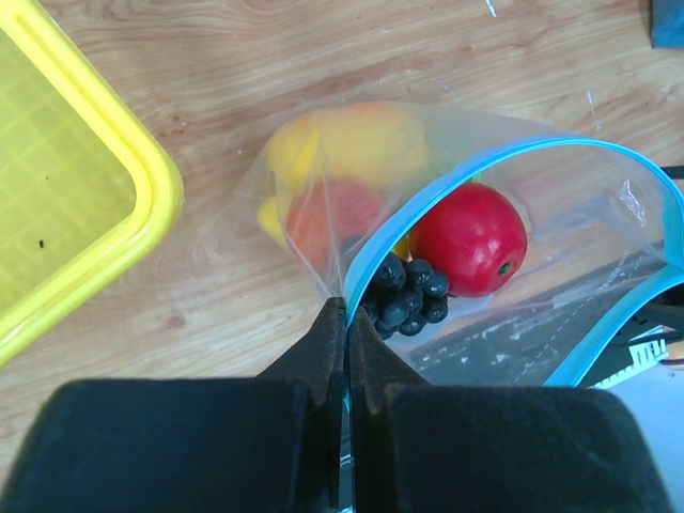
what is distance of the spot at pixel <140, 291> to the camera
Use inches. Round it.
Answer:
14
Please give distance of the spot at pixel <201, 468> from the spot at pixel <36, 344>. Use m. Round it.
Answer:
0.42
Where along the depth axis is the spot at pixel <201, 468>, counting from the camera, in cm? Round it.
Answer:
3
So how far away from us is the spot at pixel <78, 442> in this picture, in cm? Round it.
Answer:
3
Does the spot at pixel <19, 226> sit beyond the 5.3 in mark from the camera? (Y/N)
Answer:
Y
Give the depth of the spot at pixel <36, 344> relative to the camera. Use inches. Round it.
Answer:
14
